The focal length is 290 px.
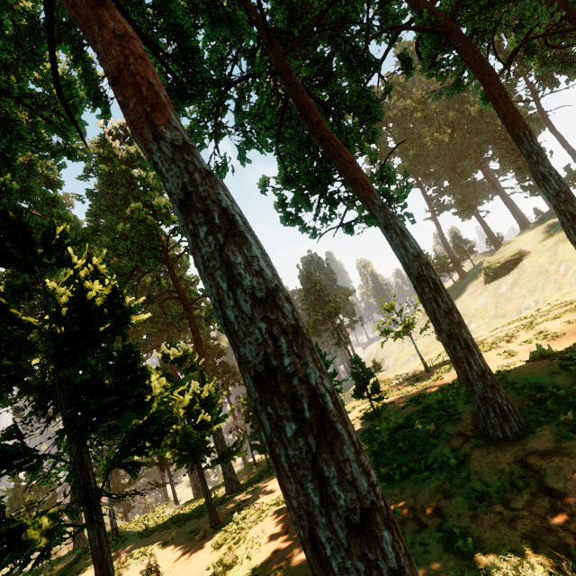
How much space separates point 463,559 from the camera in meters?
4.95

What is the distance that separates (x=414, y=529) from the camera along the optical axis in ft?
20.2

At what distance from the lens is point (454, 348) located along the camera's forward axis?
7.89 metres

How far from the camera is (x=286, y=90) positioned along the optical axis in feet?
34.1

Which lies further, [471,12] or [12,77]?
[471,12]

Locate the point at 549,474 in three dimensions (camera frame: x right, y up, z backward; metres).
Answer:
(5.23, -3.74, -5.77)

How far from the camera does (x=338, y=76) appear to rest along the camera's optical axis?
563 inches

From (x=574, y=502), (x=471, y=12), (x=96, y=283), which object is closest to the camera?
(x=574, y=502)

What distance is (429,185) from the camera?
66.0 meters

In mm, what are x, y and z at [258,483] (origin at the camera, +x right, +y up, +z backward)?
(-1776, -11884, -17484)

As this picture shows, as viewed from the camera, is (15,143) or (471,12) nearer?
(471,12)

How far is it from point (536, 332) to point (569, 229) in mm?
8698

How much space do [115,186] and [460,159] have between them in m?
68.0

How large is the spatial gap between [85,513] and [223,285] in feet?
26.0

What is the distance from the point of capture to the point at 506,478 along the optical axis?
6.21 m

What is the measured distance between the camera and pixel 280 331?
1.82 m

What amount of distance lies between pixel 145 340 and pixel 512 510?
35.7m

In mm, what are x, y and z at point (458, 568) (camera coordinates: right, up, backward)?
(2857, -4696, -4824)

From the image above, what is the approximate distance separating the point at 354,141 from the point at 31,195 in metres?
22.0

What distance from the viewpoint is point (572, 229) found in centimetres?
1037

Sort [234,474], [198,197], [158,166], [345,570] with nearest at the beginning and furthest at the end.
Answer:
[345,570] < [198,197] < [158,166] < [234,474]

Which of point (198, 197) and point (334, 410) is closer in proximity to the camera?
point (334, 410)

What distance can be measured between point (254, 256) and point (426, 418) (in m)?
10.4
